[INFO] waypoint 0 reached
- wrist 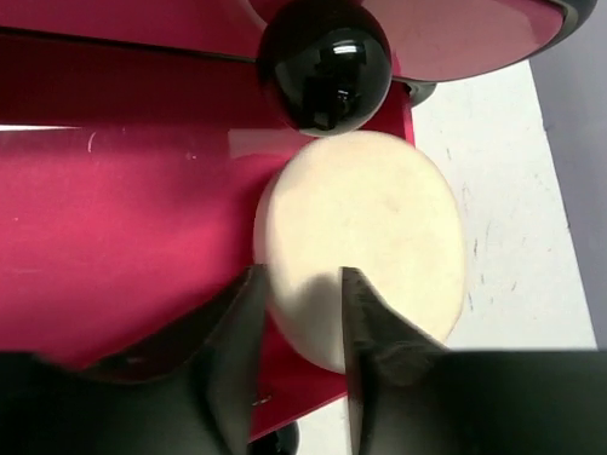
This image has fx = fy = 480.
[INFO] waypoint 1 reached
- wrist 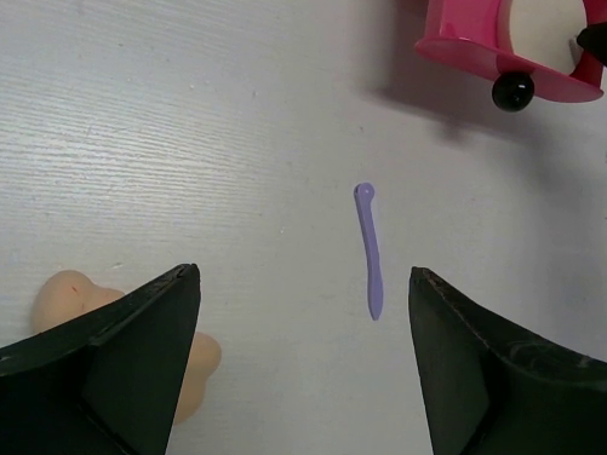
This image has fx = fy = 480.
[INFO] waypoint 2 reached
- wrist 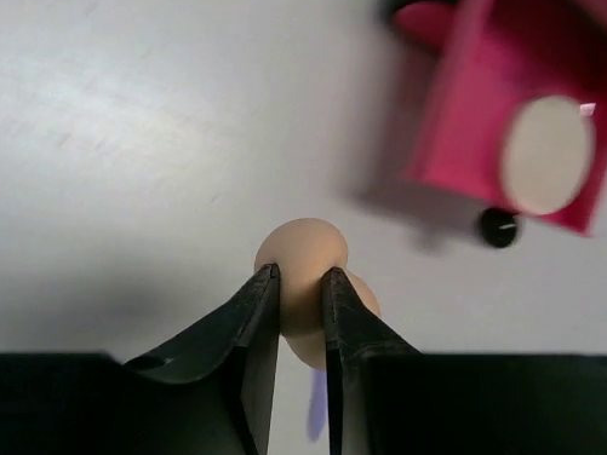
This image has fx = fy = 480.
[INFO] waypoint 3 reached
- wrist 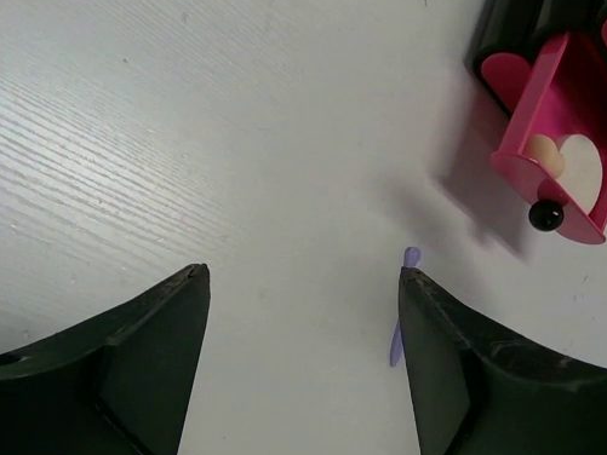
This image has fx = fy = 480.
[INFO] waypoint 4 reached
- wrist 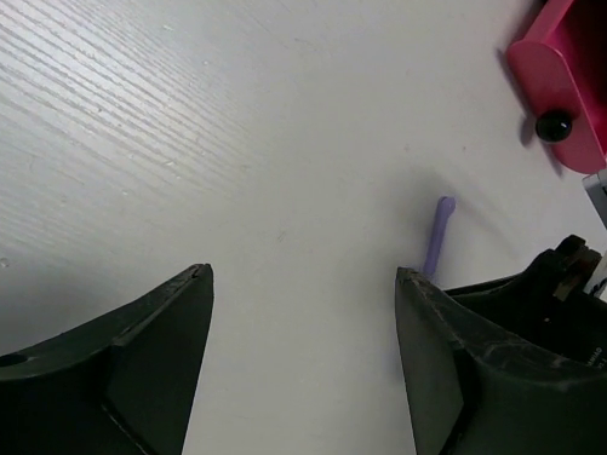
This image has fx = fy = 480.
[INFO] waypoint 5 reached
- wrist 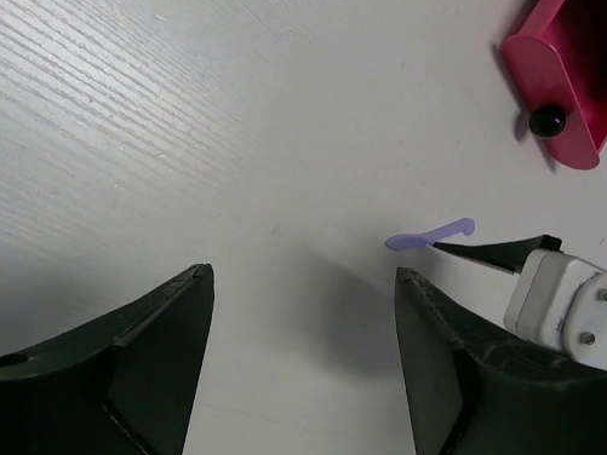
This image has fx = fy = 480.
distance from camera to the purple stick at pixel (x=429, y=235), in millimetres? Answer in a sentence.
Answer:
The purple stick at pixel (x=429, y=235) lies at roughly 379 mm from the camera.
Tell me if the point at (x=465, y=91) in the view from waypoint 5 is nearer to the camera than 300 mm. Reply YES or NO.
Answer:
NO
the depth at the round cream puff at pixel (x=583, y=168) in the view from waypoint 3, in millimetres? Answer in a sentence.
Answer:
The camera depth at the round cream puff at pixel (x=583, y=168) in the view from waypoint 3 is 470 mm.
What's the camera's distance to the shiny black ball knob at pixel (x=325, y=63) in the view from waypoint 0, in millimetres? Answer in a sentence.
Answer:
As far as I can tell, the shiny black ball knob at pixel (x=325, y=63) in the view from waypoint 0 is 98 mm from the camera.
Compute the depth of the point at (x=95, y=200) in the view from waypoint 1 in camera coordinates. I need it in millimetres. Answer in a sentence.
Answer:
The point at (x=95, y=200) in the view from waypoint 1 lies at roughly 287 mm from the camera.
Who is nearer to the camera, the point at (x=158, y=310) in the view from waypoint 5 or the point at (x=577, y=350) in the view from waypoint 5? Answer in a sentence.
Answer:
Looking at the point at (x=158, y=310) in the view from waypoint 5 and the point at (x=577, y=350) in the view from waypoint 5, what sits nearer the lens is the point at (x=158, y=310) in the view from waypoint 5.
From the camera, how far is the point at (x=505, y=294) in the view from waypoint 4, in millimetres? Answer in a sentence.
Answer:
The distance from the camera to the point at (x=505, y=294) in the view from waypoint 4 is 296 mm.
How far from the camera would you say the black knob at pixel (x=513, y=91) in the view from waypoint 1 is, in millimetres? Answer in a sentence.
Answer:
The black knob at pixel (x=513, y=91) in the view from waypoint 1 appears at a camera distance of 345 mm.
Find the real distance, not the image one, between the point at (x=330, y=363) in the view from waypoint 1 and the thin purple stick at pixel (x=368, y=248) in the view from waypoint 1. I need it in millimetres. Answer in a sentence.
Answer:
A string stretched from the point at (x=330, y=363) in the view from waypoint 1 to the thin purple stick at pixel (x=368, y=248) in the view from waypoint 1 would measure 91 mm.
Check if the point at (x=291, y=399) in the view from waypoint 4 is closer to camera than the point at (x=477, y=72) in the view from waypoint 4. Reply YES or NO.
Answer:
YES
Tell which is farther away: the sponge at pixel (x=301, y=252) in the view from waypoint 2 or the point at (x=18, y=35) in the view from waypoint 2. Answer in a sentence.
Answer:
As for the sponge at pixel (x=301, y=252) in the view from waypoint 2 and the point at (x=18, y=35) in the view from waypoint 2, the farther away is the point at (x=18, y=35) in the view from waypoint 2.
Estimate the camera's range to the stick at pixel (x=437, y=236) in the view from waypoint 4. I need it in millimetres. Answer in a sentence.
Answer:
In camera coordinates, the stick at pixel (x=437, y=236) in the view from waypoint 4 has a depth of 377 mm.
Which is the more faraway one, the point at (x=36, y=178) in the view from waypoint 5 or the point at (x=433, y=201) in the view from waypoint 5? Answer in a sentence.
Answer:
In terms of distance to the camera, between the point at (x=36, y=178) in the view from waypoint 5 and the point at (x=433, y=201) in the view from waypoint 5 the larger belongs to the point at (x=433, y=201) in the view from waypoint 5.
